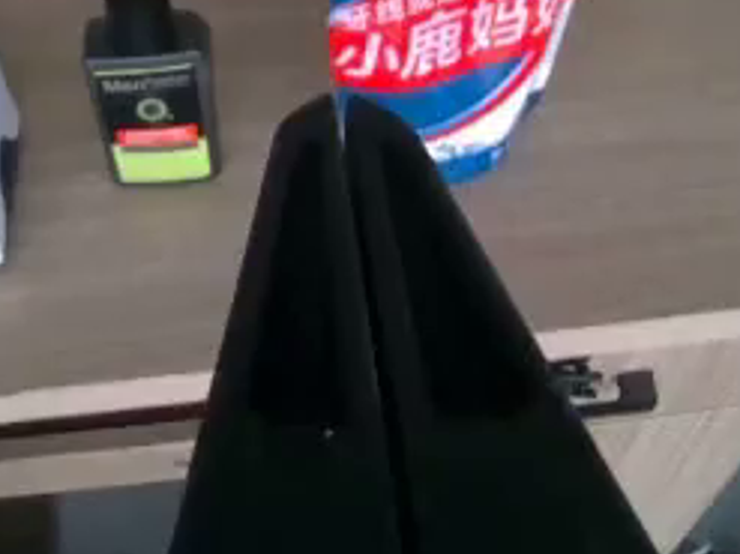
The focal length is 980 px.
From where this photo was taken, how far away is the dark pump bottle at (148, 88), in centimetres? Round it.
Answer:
Around 48 centimetres.
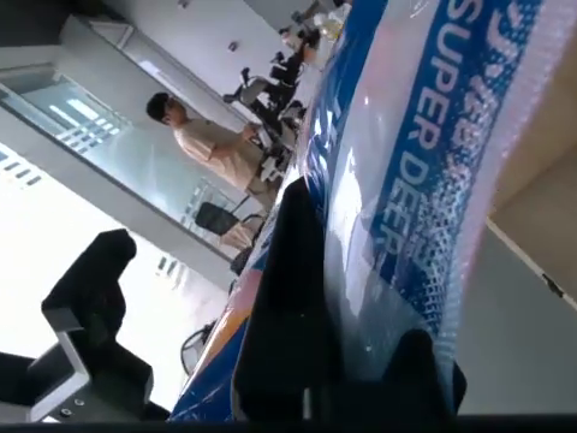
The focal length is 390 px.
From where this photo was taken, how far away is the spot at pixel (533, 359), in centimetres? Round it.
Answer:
Around 131 centimetres.
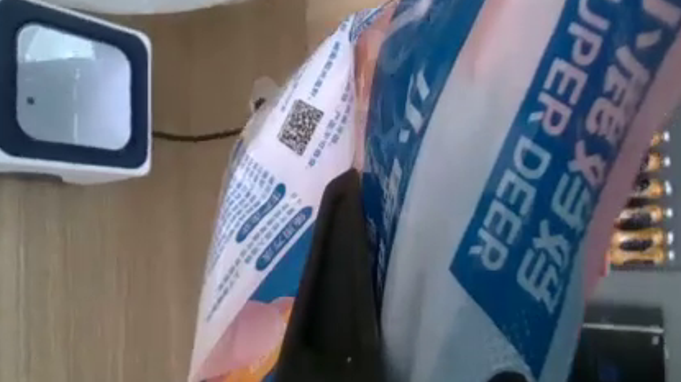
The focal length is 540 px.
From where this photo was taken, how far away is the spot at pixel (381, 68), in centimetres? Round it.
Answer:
Around 9 centimetres.
